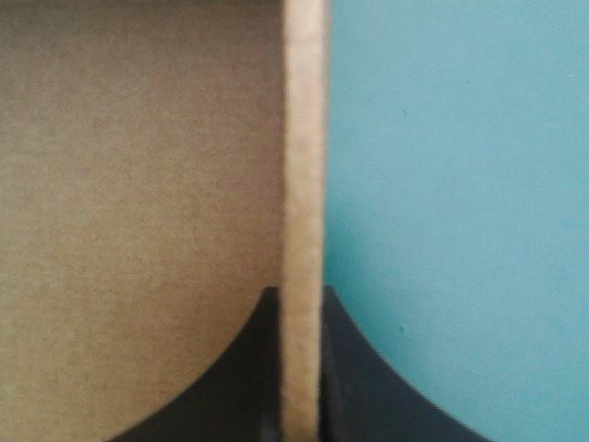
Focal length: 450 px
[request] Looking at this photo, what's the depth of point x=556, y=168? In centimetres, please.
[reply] 34.7 cm.
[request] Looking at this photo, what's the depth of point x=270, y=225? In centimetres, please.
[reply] 14.1 cm.
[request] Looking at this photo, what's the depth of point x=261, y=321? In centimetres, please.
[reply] 9.7 cm.
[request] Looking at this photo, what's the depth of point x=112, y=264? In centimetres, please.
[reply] 14.4 cm.
